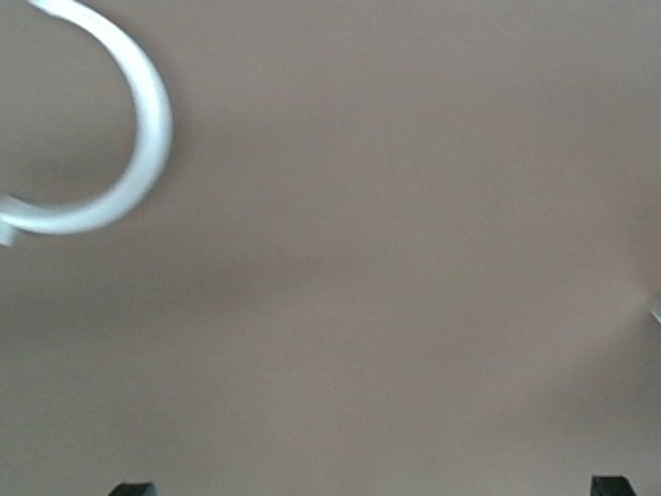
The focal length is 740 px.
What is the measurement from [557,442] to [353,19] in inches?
15.83

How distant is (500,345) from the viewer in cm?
60.1

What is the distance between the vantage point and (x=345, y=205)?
558 millimetres

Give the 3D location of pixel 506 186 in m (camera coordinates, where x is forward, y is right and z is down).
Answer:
(0.548, 0.135, -0.047)

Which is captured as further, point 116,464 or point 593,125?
point 116,464

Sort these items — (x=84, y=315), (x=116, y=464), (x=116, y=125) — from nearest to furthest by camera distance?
(x=116, y=125), (x=84, y=315), (x=116, y=464)

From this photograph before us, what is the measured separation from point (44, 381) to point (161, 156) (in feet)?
0.707

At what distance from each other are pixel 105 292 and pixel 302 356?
16.0cm

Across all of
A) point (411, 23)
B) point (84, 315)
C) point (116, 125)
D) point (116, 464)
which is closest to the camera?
point (411, 23)

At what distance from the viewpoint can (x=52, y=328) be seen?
601 mm

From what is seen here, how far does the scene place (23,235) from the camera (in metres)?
0.571

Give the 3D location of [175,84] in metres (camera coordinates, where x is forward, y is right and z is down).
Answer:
(0.525, -0.107, -0.115)

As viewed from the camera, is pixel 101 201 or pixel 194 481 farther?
pixel 194 481

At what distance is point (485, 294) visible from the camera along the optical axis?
58.4cm

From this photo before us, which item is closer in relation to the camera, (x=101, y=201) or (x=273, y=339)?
(x=101, y=201)

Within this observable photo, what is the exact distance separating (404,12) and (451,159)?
0.370ft

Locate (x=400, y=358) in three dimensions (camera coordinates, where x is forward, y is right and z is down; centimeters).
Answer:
(60.8, 5.9, 9.1)

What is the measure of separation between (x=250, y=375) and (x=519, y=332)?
0.223m

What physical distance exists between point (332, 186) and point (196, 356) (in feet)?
0.594

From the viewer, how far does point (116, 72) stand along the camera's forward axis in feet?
1.715

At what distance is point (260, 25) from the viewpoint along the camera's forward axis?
50.9 cm

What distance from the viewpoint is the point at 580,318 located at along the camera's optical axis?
1.938 ft

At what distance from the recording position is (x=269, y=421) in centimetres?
63.3
